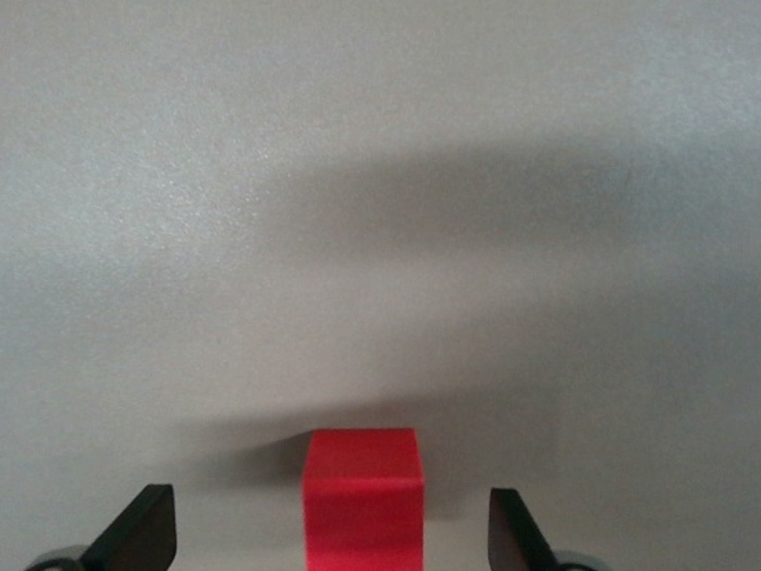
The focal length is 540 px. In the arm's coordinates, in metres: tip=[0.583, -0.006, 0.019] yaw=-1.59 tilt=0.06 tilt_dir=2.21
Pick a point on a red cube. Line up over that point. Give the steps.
Red cube: at (363, 504)
Where the gripper would land: (333, 521)
Gap right in the image ≈ 0.011 m
Gap up in the image ≈ 0.016 m
Image right, in the arm's axes = (cos(yaw), sin(yaw)) = (cos(-1.59), sin(-1.59)) = (-0.019, -1.000)
Image up, in the arm's axes = (-sin(yaw), cos(yaw)) = (1.000, -0.019)
Move = gap right × image right + gap up × image up = 0.011 × (-0.019, -1.000) + 0.016 × (1.000, -0.019) = (0.016, -0.011) m
Target = tip + move = (0.583, -0.006) + (0.016, -0.011) = (0.599, -0.017) m
Length of the move = √(0.016² + (-0.011)²) = 0.019 m
Already lined up (within 0.02 m)? 0.019 < 0.02, so yes
